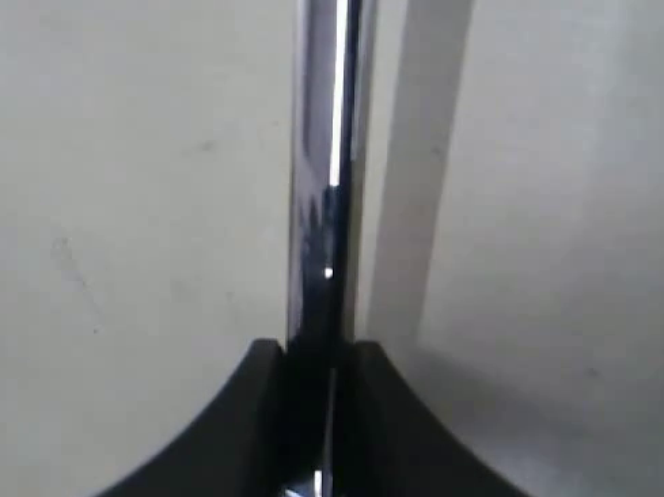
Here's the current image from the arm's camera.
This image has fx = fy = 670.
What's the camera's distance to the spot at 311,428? 4.3 inches
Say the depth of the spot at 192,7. 5.1 inches
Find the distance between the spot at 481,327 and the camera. 4.4 inches
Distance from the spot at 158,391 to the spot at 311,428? 2.5 inches
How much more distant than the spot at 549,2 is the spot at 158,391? 2.6 inches
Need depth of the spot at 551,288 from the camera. 4.1 inches
